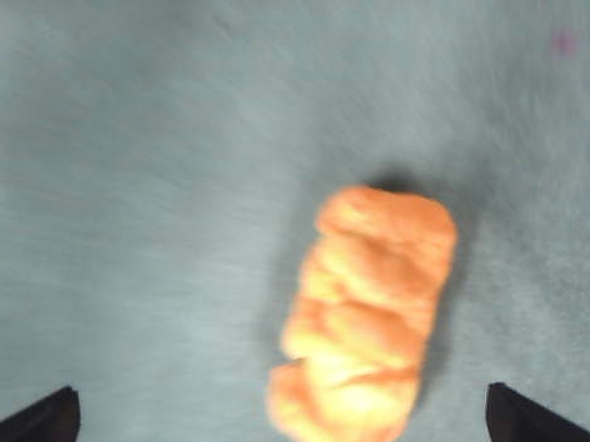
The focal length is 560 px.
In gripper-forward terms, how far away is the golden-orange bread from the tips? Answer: Something like 88 mm.
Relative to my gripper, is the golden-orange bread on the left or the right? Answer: Hmm, right.
